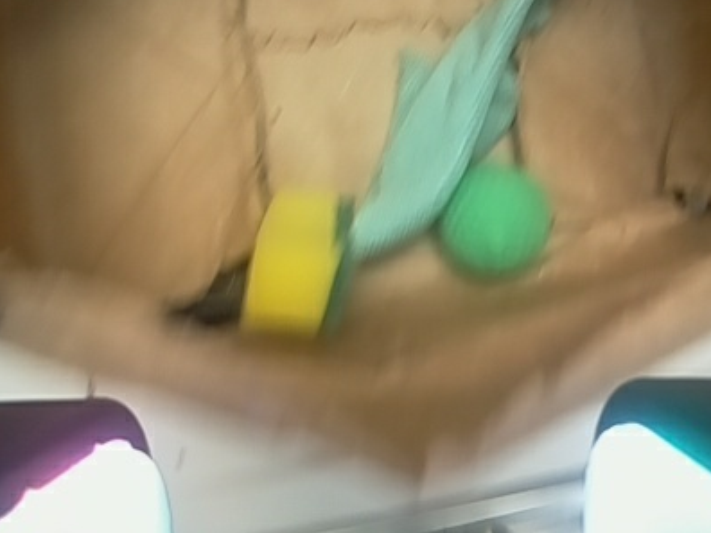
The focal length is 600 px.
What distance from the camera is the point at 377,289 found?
23.9 centimetres

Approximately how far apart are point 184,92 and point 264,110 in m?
0.034

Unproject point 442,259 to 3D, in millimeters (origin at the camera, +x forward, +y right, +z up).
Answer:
(238, 35, 3)

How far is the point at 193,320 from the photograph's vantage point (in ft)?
0.773

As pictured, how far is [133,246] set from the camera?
23.8cm

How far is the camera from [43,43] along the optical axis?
0.762 feet

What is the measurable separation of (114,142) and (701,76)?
0.242 meters

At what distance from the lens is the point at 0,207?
0.225 m

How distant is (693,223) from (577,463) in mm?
103

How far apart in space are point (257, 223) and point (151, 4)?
0.101m

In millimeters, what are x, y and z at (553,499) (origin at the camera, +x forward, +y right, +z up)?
(226, 75, -89)

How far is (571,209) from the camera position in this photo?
0.244m

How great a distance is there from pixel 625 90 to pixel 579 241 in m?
0.068

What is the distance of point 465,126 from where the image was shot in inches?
8.04

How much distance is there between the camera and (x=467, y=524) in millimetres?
227

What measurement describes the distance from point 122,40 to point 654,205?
23.0 cm

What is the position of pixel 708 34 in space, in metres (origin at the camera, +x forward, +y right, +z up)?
(0.226, 0.142, 0.093)

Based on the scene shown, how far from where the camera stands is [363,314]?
235 mm
